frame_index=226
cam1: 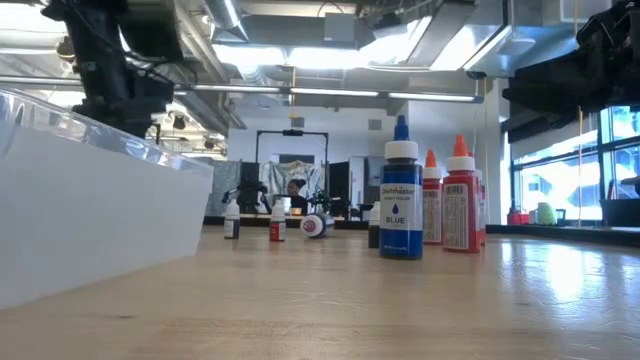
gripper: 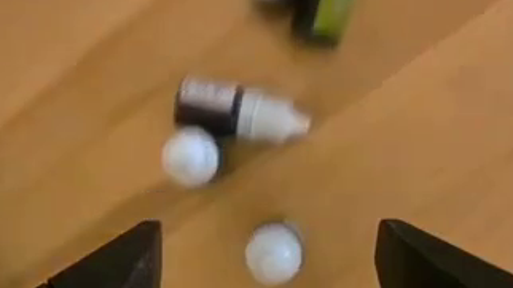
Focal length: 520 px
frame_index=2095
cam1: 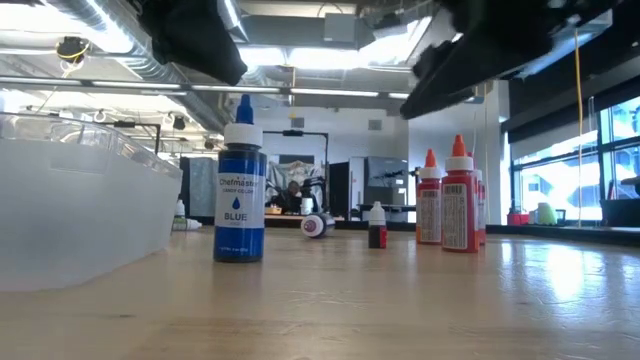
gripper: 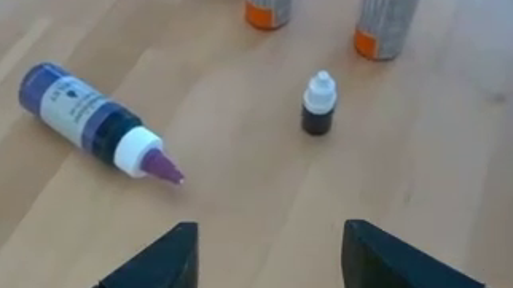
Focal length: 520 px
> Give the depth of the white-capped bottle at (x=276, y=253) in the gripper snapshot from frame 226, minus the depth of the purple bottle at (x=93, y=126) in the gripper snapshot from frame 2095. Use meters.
-0.121 m.
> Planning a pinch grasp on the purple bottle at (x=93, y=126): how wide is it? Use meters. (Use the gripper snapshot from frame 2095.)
0.035 m.
